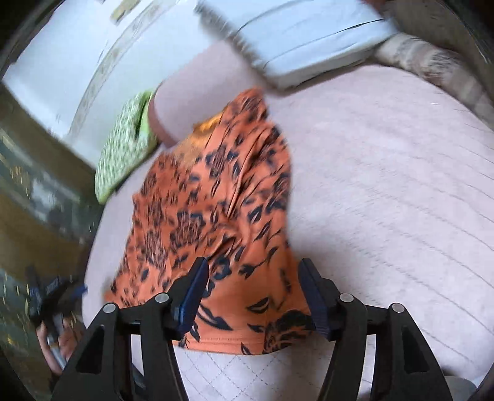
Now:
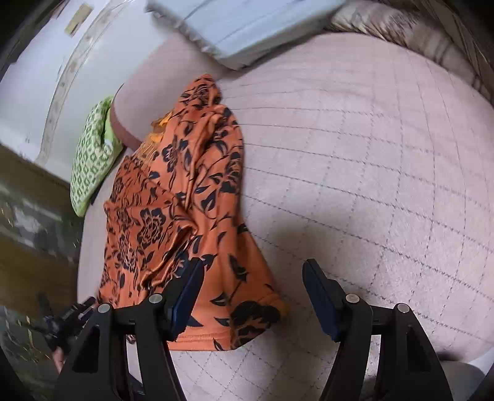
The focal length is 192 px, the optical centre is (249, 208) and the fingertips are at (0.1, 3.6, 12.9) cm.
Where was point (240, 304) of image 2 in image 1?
[287, 313]
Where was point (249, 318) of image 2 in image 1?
[293, 325]
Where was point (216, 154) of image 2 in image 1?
[265, 170]
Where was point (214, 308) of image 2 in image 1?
[247, 315]
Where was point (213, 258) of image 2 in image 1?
[254, 268]
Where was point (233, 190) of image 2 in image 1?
[284, 208]
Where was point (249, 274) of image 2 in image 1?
[293, 287]
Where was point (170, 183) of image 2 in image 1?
[213, 190]
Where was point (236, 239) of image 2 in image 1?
[285, 255]
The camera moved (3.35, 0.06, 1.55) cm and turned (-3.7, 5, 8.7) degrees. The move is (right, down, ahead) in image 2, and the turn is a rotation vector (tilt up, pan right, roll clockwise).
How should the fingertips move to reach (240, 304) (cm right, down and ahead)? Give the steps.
Match in image 1: (287, 313)
Lens distortion: too large to triangulate
Depth ≈ 14.5 cm
Right of the camera ≈ -0.8 cm
Down from the camera ≈ 8.0 cm
From the fingertips = (right, down, depth) - fingertips = (-0.8, 8.0, 14.5) - (0.1, 3.6, 12.9) = (-0.9, 4.4, 1.6) cm
Would closing now pinch that exact spot? no
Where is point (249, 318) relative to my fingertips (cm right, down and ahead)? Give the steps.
Match in image 1: (293, 325)
Lens distortion: too large to triangulate
Depth ≈ 13.5 cm
Right of the camera ≈ 0.0 cm
Down from the camera ≈ 8.8 cm
From the fingertips = (right, down, depth) - fingertips = (0.0, 8.8, 13.5) - (0.1, 3.6, 12.9) = (-0.1, 5.2, 0.6) cm
Would closing now pinch that exact spot? no
